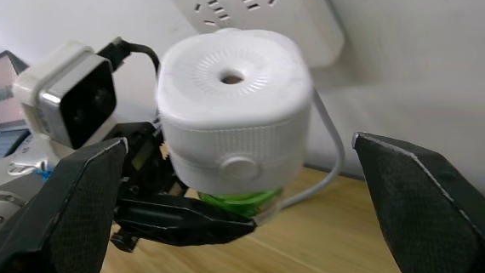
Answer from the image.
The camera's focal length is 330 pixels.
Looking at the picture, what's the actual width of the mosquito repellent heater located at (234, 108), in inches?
About 2.0 inches

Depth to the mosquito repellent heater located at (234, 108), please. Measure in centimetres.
About 10.3 centimetres

